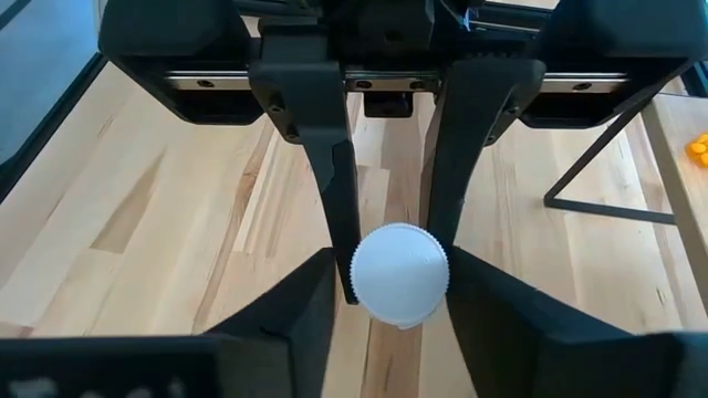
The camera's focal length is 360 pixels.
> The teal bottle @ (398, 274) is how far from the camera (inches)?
About 3.7 in.
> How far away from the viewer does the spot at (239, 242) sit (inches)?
About 12.8 in.
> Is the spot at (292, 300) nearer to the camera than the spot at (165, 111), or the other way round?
The spot at (292, 300).
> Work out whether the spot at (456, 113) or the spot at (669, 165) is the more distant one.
The spot at (669, 165).
